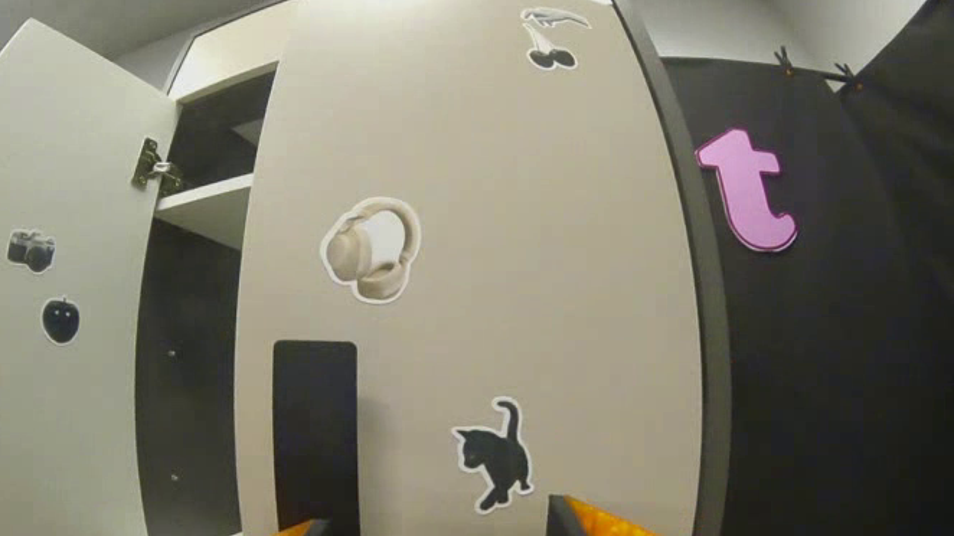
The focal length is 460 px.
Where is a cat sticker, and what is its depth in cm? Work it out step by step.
Pixel: (495, 454)
Edges: (457, 463), (527, 449)
Size in pixels = sqrt((527 - 457)**2 + (463 - 449)**2) = 71 px
Real size ~ 3.5 cm
Depth = focal length * real size / size in pixels = 460 * 3.5 / 71 = 22.7 cm
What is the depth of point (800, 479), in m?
0.51
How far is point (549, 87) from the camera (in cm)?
25.2
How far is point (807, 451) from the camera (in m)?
0.51
